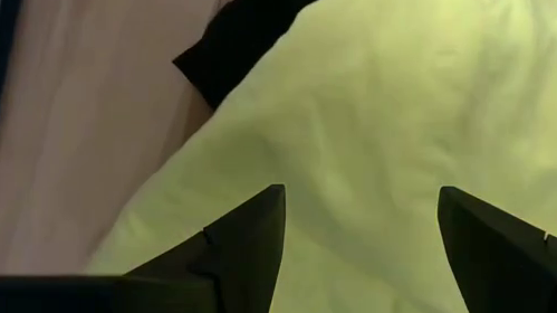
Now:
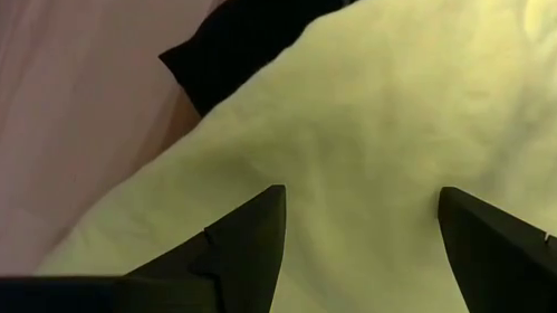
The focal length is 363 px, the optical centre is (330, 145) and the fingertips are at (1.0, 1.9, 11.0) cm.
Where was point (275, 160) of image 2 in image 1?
[285, 129]
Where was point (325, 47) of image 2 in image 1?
[315, 29]
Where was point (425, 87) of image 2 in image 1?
[403, 51]
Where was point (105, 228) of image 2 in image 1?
[145, 216]
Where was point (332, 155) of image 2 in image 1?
[333, 121]
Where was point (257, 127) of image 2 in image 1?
[266, 105]
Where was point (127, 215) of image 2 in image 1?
[163, 200]
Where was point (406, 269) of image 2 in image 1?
[409, 211]
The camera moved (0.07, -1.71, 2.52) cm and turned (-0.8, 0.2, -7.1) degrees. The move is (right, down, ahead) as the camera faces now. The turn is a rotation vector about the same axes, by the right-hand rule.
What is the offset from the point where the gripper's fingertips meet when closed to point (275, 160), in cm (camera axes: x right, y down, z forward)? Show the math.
Same point in image 1: (285, 129)
Lens distortion: small
Corrected for the turn = (285, 129) rotated by (0.8, -0.2, 7.1) degrees = (286, 118)
Shift in y = 118 − 160 = -42 px
Pixels from centre = 118 − 145 = -27 px
Depth = (focal length × move down − pixels from centre × move ahead) / shift = (363 × (-1.71) − (-27) × 2.52) / (-42) = (-620.73 − (-68.04)) / (-42) = -552.69 / (-42) = 13.2 cm
Right of the camera = (x − centre x) × depth / focal length = (275 − 330) × 13.2 / 363 = -2.0 cm
Down from the camera = (y − centre y) × depth / focal length = (160 − 145) × 13.2 / 363 = 0.5 cm
Offset = (right, down, depth) − fingertips = (-2.0, 0.5, 13.2) − (1.0, 1.9, 11.0) = (-3.0, -1.4, 2.2) cm
Would the fingertips close on that exact spot? no
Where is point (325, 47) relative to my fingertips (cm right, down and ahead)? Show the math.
Same point in image 1: (315, 29)
Lens distortion: small
Corrected for the turn = (315, 29) rotated by (0.8, -0.2, 7.1) degrees = (328, 22)
Shift in y = 22 − 47 = -25 px
Pixels from centre = 22 − 145 = -123 px
Depth = (focal length × move down − pixels from centre × move ahead) / shift = (363 × (-1.71) − (-123) × 2.52) / (-25) = (-620.73 − (-309.96)) / (-25) = -310.77 / (-25) = 12.4 cm
Right of the camera = (x − centre x) × depth / focal length = (325 − 330) × 12.4 / 363 = -0.2 cm
Down from the camera = (y − centre y) × depth / focal length = (47 − 145) × 12.4 / 363 = -3.3 cm
Offset = (right, down, depth) − fingertips = (-0.2, -3.3, 12.4) − (1.0, 1.9, 11.0) = (-1.2, -5.2, 1.4) cm
Would the fingertips close on that exact spot? no
